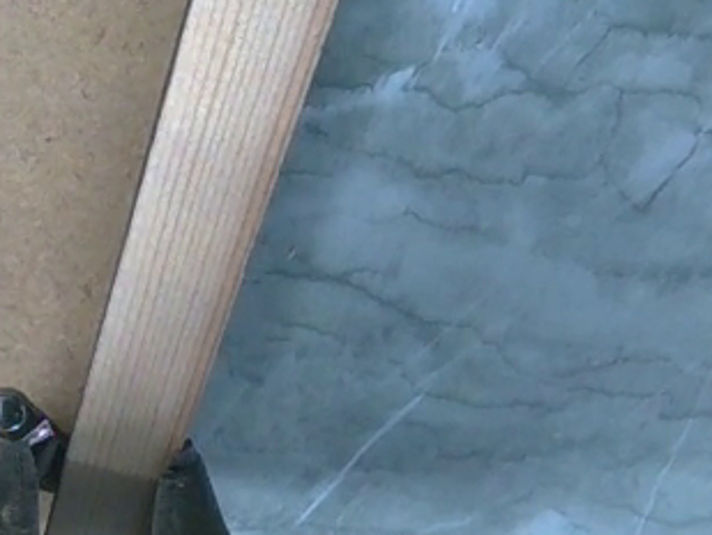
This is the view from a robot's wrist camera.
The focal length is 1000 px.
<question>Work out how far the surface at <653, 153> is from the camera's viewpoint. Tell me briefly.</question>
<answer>About 14.5 cm from the camera.</answer>
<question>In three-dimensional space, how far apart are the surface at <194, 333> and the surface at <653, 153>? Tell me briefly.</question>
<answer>Best guess: 6.6 cm.</answer>
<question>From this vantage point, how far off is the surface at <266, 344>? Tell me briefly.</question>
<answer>Depth: 15.1 cm.</answer>
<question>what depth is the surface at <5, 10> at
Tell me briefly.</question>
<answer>Roughly 11.6 cm from the viewpoint.</answer>
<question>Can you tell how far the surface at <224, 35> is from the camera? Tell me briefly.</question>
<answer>Close to 11.2 cm.</answer>
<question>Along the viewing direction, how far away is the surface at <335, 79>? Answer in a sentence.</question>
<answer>I'd say 13.4 cm.</answer>
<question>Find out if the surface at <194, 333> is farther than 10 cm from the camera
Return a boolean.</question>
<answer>True</answer>
